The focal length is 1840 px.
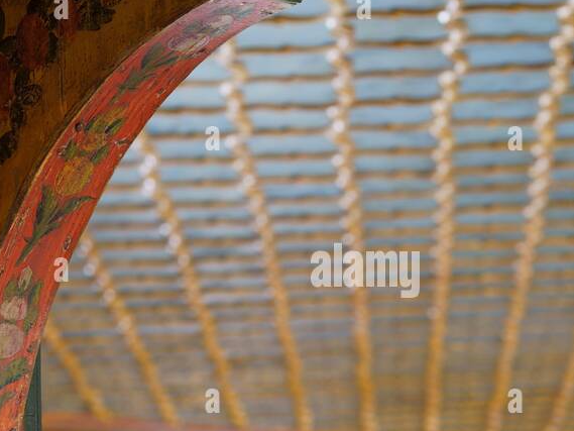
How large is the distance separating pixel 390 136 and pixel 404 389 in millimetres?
3245

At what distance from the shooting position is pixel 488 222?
20.1ft

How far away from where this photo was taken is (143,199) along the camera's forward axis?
225 inches

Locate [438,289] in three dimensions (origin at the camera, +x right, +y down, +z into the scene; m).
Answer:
(0.56, 0.27, 6.83)

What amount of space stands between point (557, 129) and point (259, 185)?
948mm

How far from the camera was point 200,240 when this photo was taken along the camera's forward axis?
6.17 m

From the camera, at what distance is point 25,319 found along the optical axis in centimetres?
316

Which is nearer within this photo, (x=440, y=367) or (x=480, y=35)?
(x=480, y=35)

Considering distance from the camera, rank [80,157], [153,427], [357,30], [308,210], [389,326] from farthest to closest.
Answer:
[153,427] → [389,326] → [308,210] → [357,30] → [80,157]

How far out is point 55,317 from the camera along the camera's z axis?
6.91 meters

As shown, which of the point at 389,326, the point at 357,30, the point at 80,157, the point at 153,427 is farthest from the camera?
the point at 153,427

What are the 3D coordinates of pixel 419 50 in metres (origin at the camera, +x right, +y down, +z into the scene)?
(0.34, -0.43, 4.78)

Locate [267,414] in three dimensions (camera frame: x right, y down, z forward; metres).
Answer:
(-0.09, 0.97, 8.97)

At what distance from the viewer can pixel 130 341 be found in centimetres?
739

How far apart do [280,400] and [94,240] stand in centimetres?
275

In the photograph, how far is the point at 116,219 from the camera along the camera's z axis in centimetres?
589

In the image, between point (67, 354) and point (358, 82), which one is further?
point (67, 354)

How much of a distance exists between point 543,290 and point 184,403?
7.80 ft

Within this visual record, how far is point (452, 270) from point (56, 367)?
204 centimetres

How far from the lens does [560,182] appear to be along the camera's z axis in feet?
18.9

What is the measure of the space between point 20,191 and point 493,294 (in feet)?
13.4

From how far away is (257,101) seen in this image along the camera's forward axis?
16.5ft

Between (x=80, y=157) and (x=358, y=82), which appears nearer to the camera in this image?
(x=80, y=157)
